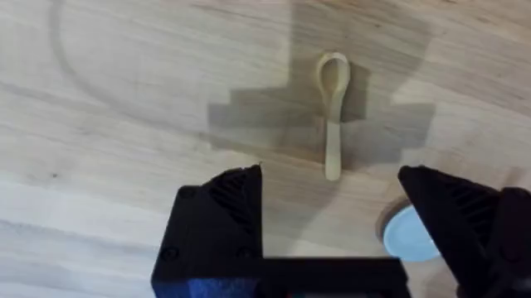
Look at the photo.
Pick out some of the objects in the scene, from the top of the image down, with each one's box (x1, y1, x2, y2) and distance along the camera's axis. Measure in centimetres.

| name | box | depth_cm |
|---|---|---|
| wooden spoon | [317, 52, 350, 180] | 22.9 |
| light blue round lid | [383, 205, 440, 262] | 30.9 |

